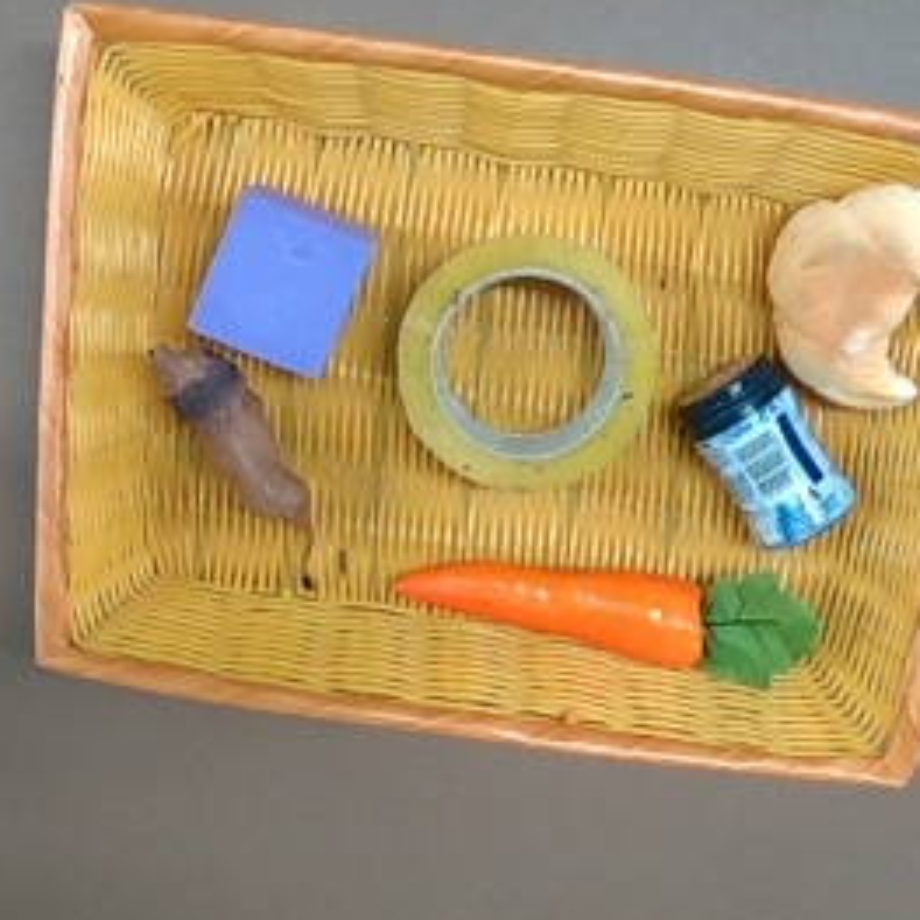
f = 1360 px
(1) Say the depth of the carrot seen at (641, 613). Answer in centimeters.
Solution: Depth: 61 cm.
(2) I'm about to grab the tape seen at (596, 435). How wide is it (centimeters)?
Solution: Approximately 11 cm.
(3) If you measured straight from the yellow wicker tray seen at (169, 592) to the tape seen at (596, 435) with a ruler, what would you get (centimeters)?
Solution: Approximately 21 cm.
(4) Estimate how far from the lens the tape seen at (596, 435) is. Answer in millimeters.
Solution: Maybe 590 mm.
